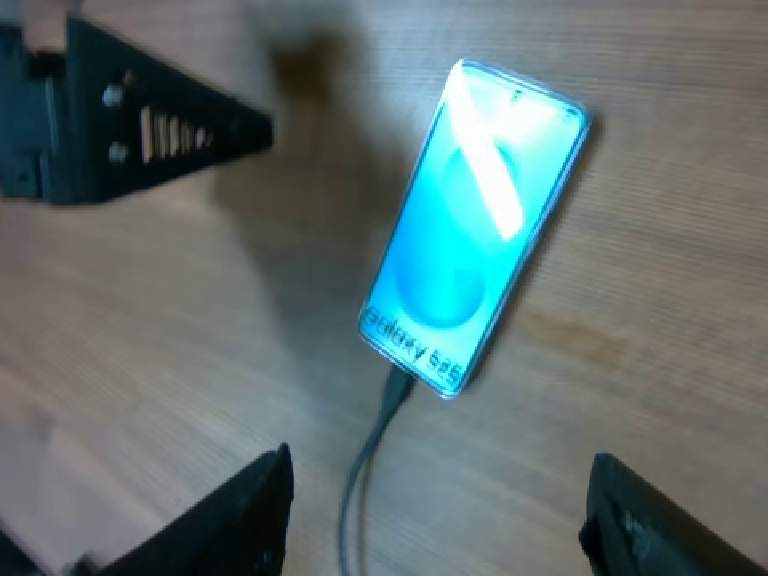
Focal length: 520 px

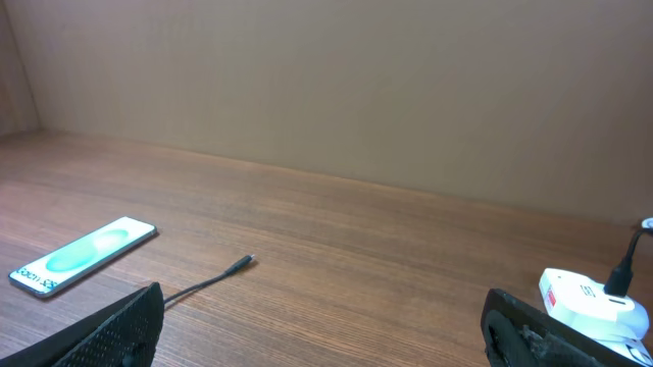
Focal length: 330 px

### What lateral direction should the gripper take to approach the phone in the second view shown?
left

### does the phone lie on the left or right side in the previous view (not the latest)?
right

